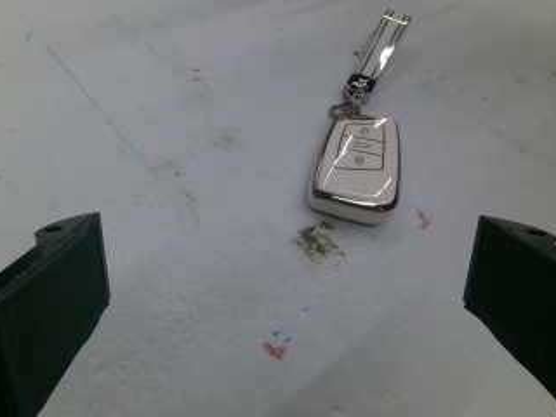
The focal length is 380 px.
Query: Let me know whether the surface at (x=284, y=268) is farther from the camera than 7.3 centimetres. Answer yes or no.
Result: yes
Query: Which of the fob @ (x=357, y=169) and the surface at (x=125, y=264) is the camera farther from?
Result: fob @ (x=357, y=169)
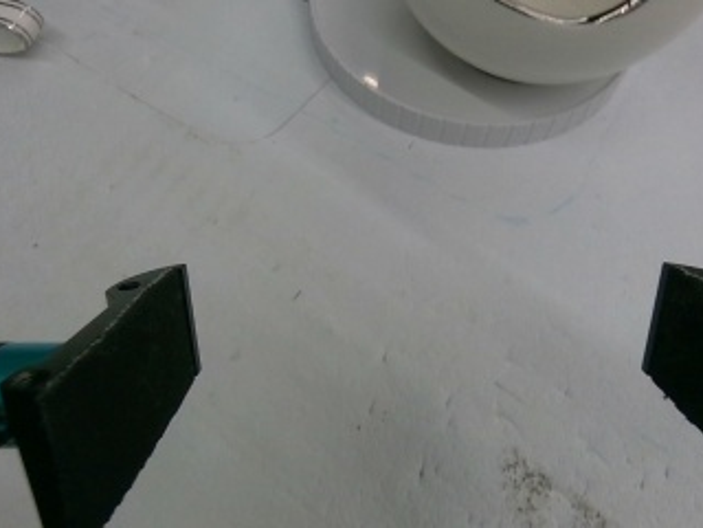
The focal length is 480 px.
Query: Let me know whether the bowl @ (x=550, y=27) is farther from the camera than 7.4 centimetres. Answer yes or no.
Result: yes
Query: Which of the surface at (x=93, y=507) and the surface at (x=473, y=447) is the camera farther from?
Result: surface at (x=473, y=447)
